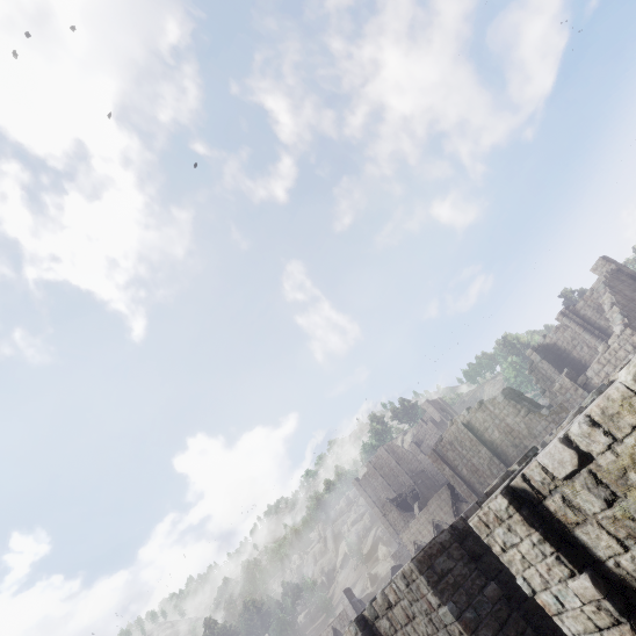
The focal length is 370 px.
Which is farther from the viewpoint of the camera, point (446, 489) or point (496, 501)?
point (446, 489)

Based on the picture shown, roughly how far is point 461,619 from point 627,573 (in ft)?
13.8

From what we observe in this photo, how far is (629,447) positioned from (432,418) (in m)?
68.8

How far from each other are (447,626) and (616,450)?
6.07 metres

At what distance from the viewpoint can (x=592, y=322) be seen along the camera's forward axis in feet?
97.3

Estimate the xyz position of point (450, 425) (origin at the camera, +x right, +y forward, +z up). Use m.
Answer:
(11.98, 32.05, -9.59)

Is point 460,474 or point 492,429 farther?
point 460,474

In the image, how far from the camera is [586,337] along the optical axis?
97.4 feet

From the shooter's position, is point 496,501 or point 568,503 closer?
point 568,503

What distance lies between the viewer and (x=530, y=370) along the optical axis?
34565 millimetres

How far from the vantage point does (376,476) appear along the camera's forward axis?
6440cm

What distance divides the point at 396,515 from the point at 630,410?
2164 inches

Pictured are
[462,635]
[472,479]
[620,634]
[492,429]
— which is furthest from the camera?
[472,479]

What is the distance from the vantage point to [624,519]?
440 centimetres

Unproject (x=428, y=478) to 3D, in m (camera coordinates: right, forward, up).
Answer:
(16.85, 53.87, -24.07)

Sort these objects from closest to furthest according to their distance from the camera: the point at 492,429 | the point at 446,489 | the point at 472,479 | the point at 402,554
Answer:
the point at 492,429 → the point at 472,479 → the point at 446,489 → the point at 402,554

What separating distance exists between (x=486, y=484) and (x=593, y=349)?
1450cm

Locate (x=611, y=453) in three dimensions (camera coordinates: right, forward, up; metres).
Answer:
(3.61, 4.31, -1.66)

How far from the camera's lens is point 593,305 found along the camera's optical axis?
2933 centimetres

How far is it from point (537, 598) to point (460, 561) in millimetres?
2918

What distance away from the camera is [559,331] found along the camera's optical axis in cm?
3185

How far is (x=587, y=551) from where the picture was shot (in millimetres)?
4951

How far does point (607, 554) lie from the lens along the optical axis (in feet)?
15.5
